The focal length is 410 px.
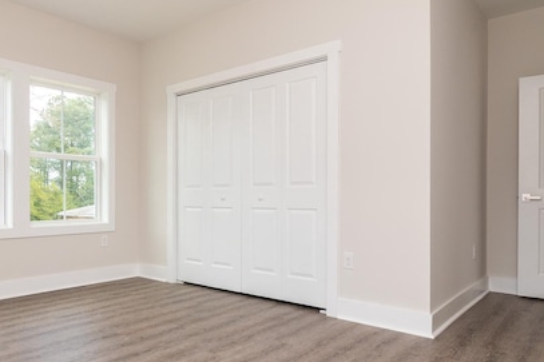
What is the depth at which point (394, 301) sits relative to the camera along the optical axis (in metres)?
3.10

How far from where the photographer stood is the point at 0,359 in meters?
2.18

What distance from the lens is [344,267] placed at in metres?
3.35

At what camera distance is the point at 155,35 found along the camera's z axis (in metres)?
4.87

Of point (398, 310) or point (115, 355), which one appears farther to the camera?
point (398, 310)

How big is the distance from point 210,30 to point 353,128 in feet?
6.57

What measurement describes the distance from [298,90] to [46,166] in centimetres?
271

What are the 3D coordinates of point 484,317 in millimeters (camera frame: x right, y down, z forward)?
(1700, 1116, 3471)

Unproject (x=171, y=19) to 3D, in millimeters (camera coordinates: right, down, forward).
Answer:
(-1079, -1699, 4469)

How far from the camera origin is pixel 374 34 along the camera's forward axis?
3.35 metres

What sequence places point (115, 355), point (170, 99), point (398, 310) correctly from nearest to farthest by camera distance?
1. point (115, 355)
2. point (398, 310)
3. point (170, 99)

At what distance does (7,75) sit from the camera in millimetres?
3886

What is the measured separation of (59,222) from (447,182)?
378 cm

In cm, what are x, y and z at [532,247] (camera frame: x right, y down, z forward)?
(248, 66, 424)

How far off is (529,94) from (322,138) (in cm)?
221

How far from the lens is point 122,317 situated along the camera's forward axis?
3.13m

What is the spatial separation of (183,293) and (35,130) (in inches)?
89.8

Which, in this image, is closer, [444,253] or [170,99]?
[444,253]

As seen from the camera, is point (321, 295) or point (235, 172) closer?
point (321, 295)

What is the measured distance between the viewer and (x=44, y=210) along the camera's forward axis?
413 cm

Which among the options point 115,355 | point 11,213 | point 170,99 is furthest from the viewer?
point 170,99

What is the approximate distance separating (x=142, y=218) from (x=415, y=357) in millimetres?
3527

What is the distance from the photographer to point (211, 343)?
2.59 meters
